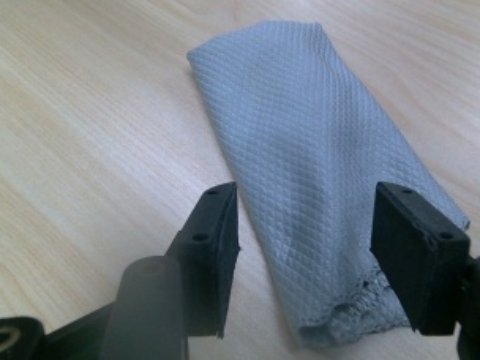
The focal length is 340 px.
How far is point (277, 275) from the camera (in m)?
0.118
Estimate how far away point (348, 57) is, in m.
0.180
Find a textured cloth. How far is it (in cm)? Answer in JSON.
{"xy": [315, 144], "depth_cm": 13.1}
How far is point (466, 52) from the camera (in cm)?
18.8
